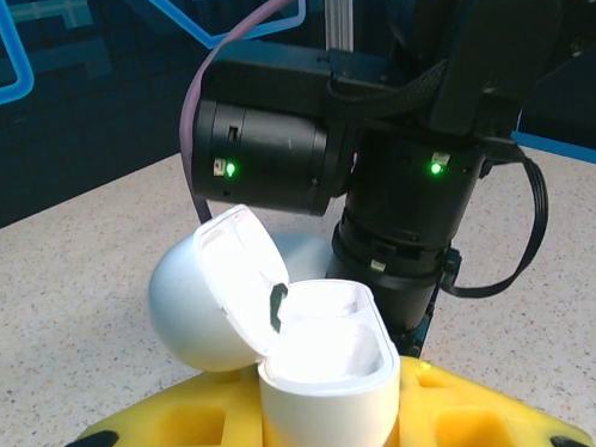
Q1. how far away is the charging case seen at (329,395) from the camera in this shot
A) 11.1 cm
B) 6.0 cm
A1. B

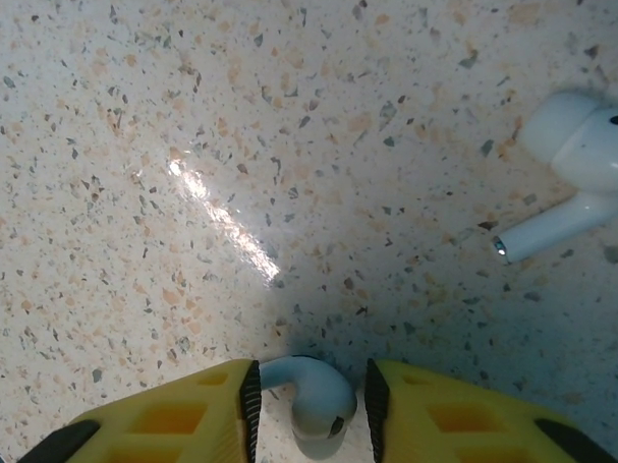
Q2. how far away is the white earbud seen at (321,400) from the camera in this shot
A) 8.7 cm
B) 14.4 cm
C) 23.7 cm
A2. A

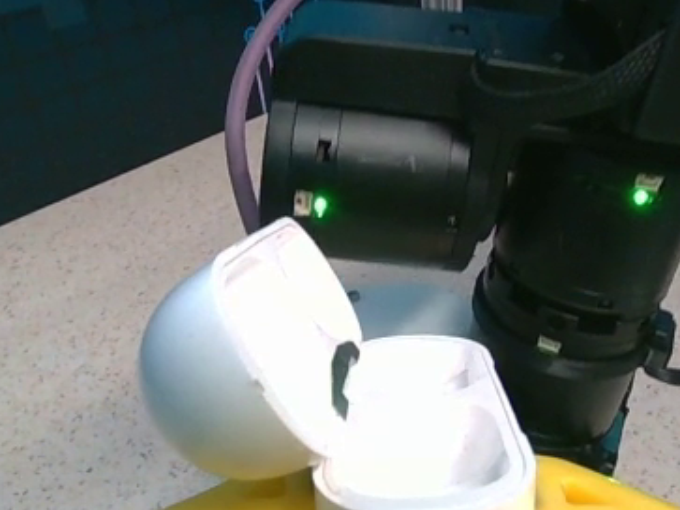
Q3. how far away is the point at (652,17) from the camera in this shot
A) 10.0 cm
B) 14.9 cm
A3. B

